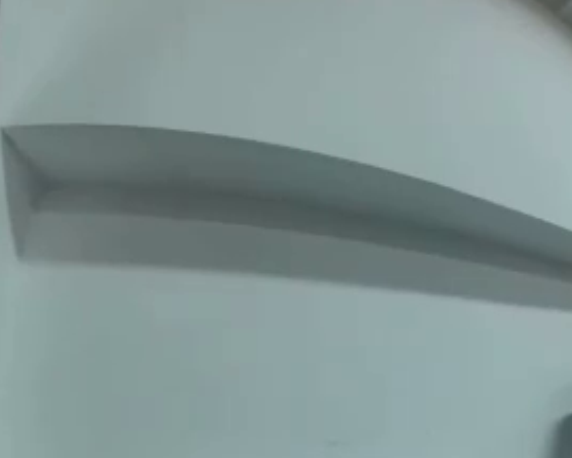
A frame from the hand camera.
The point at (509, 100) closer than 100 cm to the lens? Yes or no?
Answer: Yes.
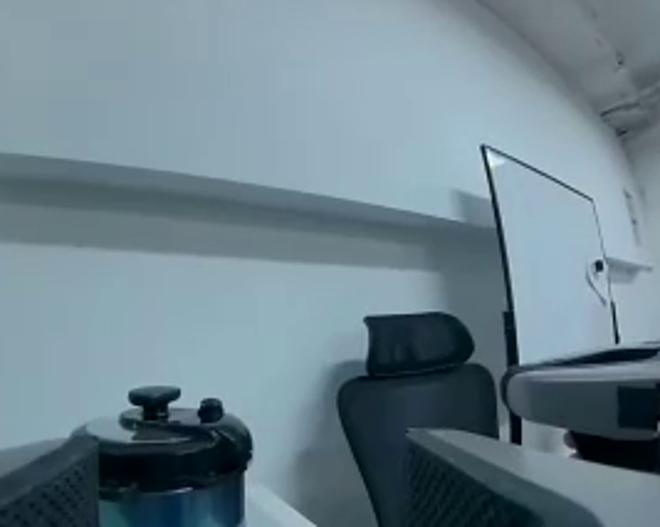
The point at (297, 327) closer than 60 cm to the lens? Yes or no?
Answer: No.
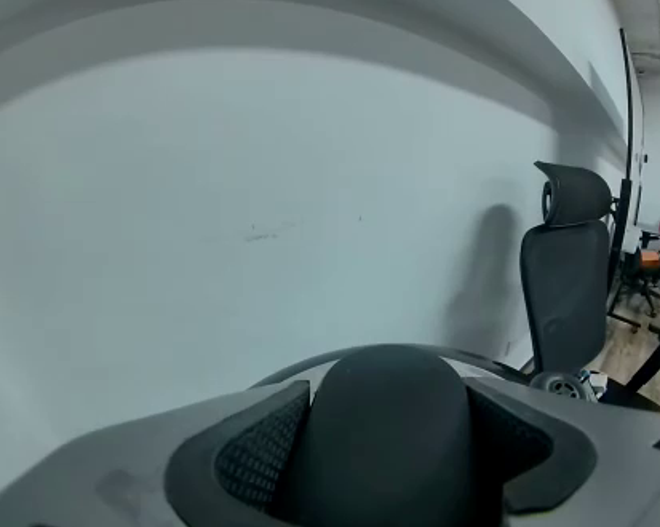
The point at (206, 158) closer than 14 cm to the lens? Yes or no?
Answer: No.
